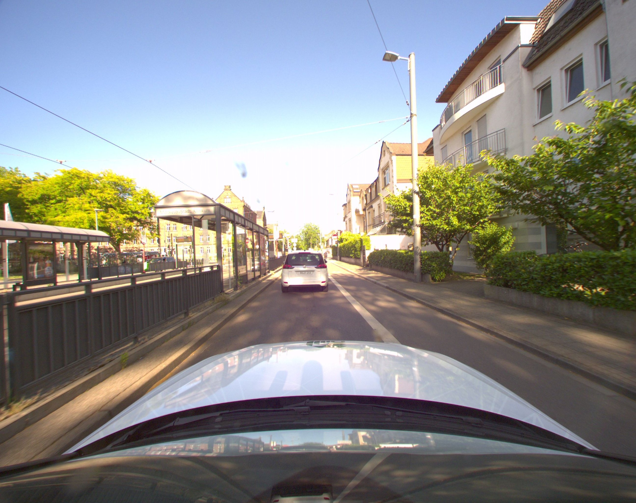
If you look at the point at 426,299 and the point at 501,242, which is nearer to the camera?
the point at 426,299

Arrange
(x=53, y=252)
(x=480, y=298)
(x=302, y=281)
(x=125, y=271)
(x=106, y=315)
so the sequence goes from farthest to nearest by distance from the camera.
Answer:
1. (x=125, y=271)
2. (x=53, y=252)
3. (x=302, y=281)
4. (x=480, y=298)
5. (x=106, y=315)

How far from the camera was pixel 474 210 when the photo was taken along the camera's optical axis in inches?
371

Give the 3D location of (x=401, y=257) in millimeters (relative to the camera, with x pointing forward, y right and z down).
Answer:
(11991, 3988, 354)

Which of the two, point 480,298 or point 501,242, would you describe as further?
point 501,242

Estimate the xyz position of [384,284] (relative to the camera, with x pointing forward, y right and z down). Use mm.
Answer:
(10319, 2677, 1485)

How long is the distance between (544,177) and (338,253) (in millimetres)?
30436

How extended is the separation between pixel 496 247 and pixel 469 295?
173 inches

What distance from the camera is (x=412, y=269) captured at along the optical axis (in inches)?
426

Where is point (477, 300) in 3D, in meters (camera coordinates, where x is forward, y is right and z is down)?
(6.22, 4.04, 1.29)

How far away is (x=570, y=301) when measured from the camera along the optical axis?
176 inches

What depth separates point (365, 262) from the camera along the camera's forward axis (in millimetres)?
20548

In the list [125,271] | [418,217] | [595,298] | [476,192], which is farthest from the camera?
[125,271]

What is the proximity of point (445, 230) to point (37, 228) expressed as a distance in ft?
59.8

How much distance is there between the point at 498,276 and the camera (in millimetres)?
6225

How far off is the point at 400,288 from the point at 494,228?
21.5 ft

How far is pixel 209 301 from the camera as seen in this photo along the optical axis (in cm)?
611

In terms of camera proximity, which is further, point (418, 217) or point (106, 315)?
point (418, 217)

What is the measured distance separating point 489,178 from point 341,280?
8.09m

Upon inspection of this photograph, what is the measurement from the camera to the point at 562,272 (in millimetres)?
4577

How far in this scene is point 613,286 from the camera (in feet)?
12.4

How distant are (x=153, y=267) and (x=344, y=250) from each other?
66.9ft

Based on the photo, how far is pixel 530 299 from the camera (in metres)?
5.27
